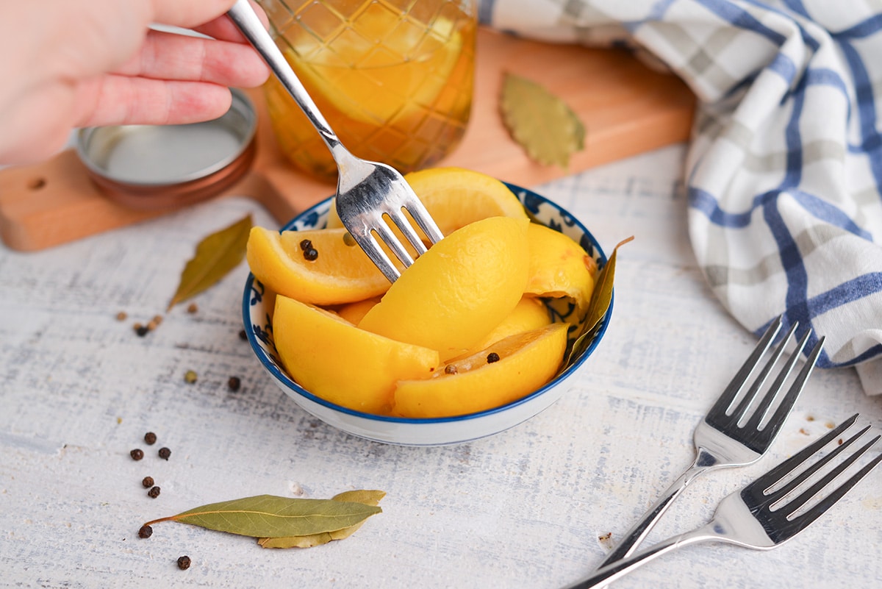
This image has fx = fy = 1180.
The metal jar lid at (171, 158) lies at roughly 54.0 cm from the camera.
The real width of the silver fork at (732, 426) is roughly 2.5 cm.
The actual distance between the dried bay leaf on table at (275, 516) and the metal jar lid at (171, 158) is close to 20.6 cm.
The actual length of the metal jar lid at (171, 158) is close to 7.7 cm.
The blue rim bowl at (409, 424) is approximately 11.4 cm in width.
